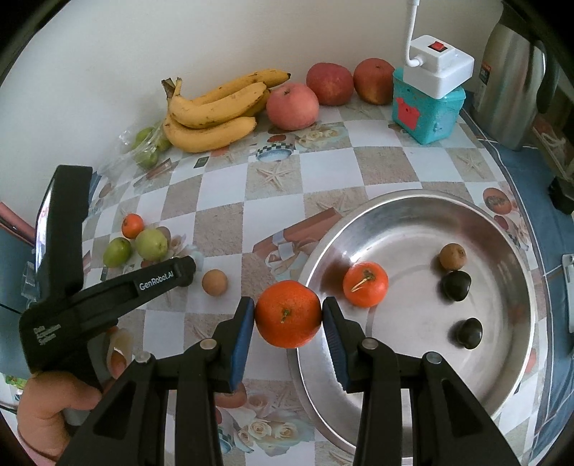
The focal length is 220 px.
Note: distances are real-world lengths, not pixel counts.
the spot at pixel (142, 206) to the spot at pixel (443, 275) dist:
41.1 cm
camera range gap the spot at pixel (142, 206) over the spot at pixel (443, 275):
13.1 cm
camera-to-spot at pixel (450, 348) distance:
14.0 cm
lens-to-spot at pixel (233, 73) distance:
30.3 cm
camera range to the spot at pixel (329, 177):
23.4 cm
